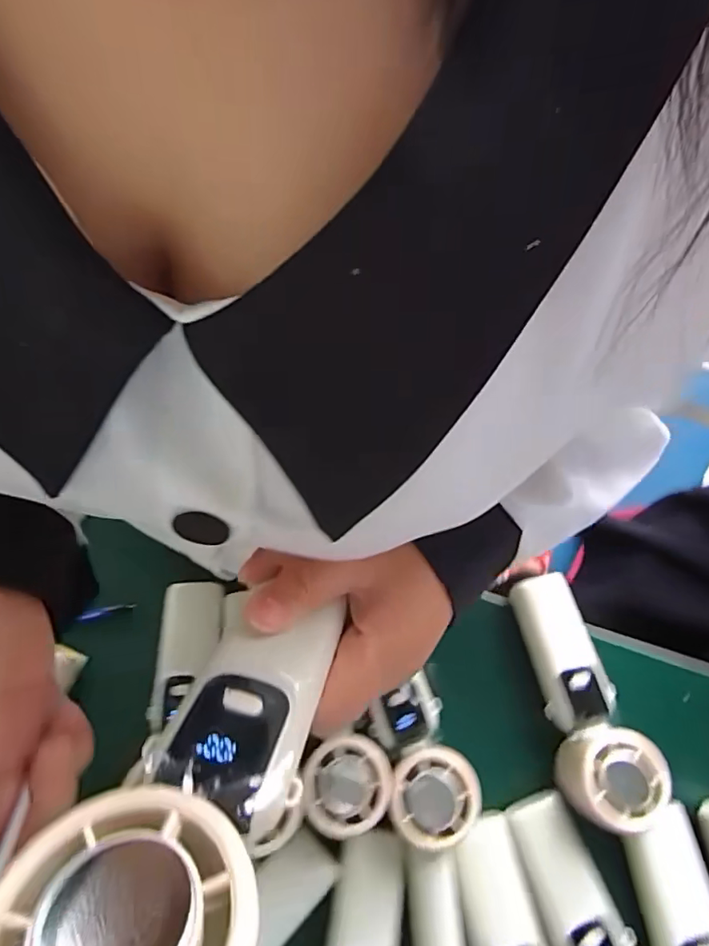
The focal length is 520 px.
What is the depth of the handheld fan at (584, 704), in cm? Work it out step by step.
Edges: (512, 587), (646, 830)
Actual span ≈ 20.5 cm
Span in the image = √((646 - 512)² + (830 - 587)²) = 277 px
Depth = focal length · actual span / span in the image = 520 · 20.5 / 277 = 38.5 cm
